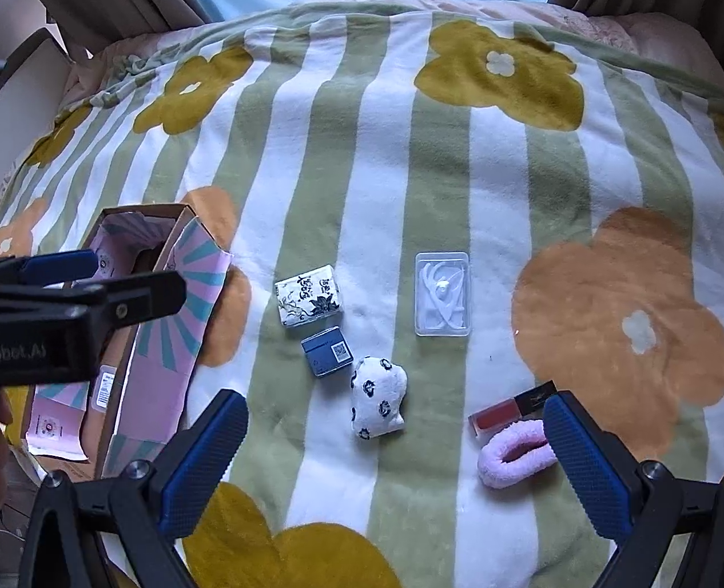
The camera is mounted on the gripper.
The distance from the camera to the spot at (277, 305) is 364 millimetres.
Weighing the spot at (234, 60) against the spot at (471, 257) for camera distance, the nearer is the spot at (471, 257).
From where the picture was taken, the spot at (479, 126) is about 358 millimetres away.
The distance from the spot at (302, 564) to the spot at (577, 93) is 607 millimetres.
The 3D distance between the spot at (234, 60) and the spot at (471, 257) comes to 595 millimetres.
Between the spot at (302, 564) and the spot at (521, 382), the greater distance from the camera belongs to the spot at (521, 382).
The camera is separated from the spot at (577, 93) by 346 millimetres.
